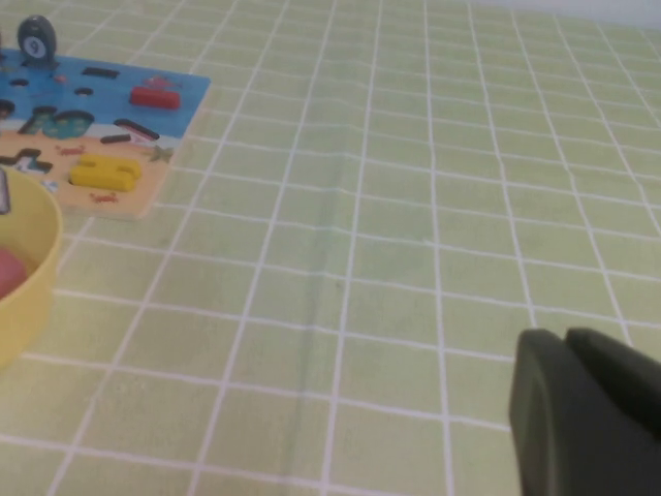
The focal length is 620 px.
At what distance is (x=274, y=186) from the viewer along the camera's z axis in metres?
0.390

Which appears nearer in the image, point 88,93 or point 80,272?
point 80,272

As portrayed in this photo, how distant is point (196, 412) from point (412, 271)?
143mm

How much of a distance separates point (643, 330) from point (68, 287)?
0.949 feet

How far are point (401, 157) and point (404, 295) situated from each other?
14.2cm

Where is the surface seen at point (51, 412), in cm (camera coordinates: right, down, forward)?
(-10.7, 6.2, 24.9)

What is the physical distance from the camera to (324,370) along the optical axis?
280mm

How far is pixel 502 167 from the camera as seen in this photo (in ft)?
1.436

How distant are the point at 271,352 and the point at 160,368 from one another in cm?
4.9

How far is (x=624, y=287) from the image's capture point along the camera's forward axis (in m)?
0.349

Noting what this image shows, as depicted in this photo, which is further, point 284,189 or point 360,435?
point 284,189

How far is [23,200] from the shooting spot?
297mm

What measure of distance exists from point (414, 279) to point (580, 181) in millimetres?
175

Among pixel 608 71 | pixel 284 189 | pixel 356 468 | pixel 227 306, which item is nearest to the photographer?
pixel 356 468

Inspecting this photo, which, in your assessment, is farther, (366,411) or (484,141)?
(484,141)

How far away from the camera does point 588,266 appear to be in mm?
361

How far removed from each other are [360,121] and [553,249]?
0.576ft

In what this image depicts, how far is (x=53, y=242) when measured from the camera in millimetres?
282

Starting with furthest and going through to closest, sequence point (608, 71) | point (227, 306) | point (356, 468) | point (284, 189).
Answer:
1. point (608, 71)
2. point (284, 189)
3. point (227, 306)
4. point (356, 468)

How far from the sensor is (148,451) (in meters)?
0.241

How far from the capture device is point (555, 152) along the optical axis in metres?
0.464

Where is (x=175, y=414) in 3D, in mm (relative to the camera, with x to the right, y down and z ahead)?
(-59, 65, 254)

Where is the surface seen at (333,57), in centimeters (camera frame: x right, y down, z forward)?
(1.0, -17.6, 55.7)
